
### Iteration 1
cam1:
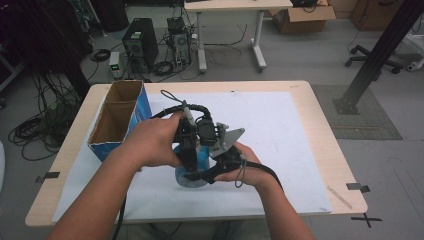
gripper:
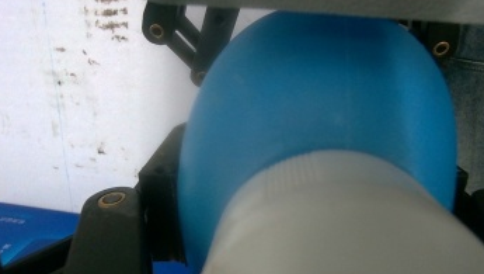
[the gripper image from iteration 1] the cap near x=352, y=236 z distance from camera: 51 mm

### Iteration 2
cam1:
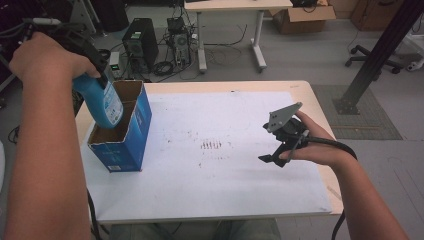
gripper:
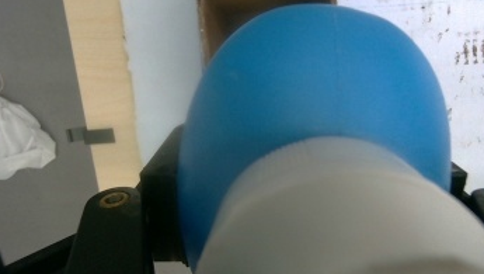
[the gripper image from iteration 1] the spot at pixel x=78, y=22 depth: 273 mm
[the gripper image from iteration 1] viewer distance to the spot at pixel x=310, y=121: 75 mm

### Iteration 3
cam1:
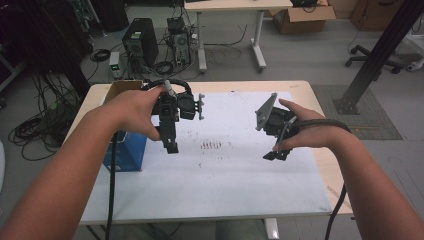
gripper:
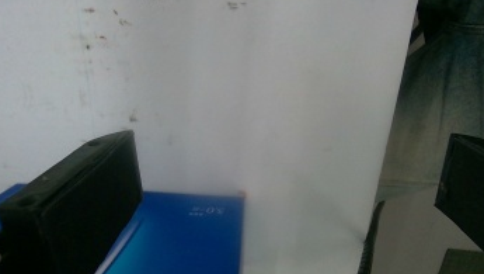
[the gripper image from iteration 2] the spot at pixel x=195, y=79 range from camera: 403 mm
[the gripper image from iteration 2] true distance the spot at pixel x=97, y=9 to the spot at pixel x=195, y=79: 155 mm
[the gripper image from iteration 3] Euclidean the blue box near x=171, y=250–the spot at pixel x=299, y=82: 184 mm
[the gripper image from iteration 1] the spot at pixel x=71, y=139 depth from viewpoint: 315 mm
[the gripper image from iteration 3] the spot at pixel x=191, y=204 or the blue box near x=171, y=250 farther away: the spot at pixel x=191, y=204
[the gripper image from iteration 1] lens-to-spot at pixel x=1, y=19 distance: 281 mm
